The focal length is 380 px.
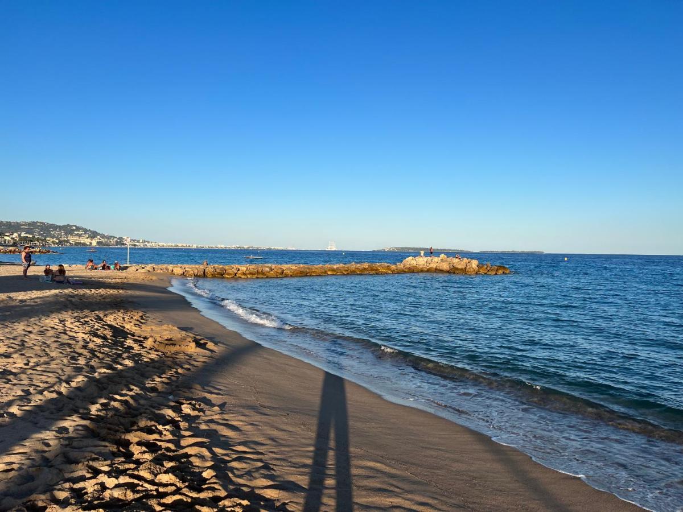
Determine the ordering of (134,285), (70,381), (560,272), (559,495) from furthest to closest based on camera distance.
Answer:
(560,272), (134,285), (70,381), (559,495)

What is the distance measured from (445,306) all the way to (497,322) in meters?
5.23

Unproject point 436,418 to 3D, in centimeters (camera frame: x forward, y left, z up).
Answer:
(696, -172, -296)

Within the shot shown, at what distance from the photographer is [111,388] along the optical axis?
625cm

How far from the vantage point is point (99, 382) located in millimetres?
6449

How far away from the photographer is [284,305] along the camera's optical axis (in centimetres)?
2370

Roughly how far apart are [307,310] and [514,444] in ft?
53.4

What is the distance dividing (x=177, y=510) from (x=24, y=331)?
29.8ft

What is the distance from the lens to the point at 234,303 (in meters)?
22.9

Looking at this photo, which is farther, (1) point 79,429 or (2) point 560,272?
(2) point 560,272

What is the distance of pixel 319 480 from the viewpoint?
422 centimetres

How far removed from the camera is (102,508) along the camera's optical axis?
3230 mm

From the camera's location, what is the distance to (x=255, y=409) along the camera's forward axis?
6363 mm

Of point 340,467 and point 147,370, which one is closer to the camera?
point 340,467

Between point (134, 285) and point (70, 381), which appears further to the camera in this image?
point (134, 285)

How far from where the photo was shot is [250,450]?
4.76 m

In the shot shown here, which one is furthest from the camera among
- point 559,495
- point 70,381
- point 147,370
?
point 147,370

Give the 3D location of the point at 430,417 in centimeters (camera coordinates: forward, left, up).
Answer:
(704, -164, -296)

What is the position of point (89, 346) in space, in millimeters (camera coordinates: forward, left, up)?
(8906, 5855, -2110)

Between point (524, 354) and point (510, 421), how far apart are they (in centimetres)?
564

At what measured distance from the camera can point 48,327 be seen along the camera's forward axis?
10383 mm

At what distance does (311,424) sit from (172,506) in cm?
286

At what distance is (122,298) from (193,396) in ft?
49.0
